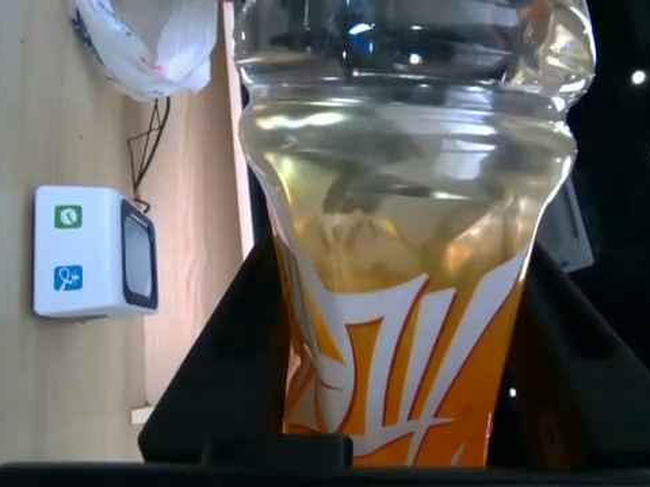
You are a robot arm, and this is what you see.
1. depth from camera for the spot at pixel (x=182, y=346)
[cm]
72.7 centimeters
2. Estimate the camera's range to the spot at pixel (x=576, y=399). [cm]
6.9 centimeters
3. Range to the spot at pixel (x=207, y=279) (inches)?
30.3 inches
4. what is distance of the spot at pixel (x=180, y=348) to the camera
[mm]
726 millimeters
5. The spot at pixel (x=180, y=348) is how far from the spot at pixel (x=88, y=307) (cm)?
42.2 centimeters
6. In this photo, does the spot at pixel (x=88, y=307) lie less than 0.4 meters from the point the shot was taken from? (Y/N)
Y
